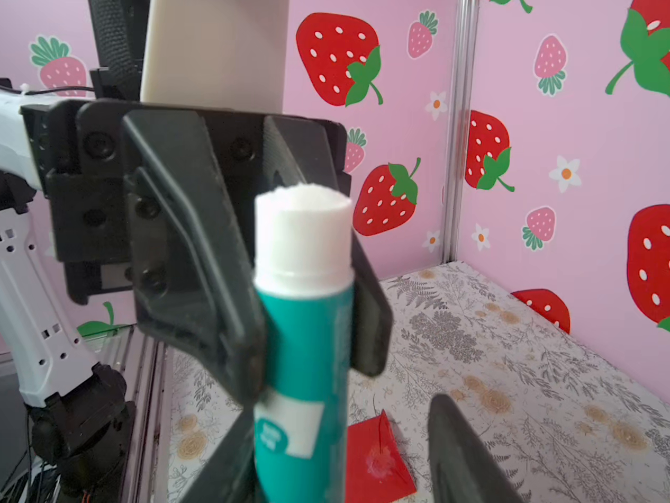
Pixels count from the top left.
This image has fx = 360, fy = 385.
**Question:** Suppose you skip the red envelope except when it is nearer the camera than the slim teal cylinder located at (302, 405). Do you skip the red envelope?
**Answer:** yes

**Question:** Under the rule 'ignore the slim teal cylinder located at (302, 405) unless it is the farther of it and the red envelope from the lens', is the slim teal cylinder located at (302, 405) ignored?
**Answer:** yes

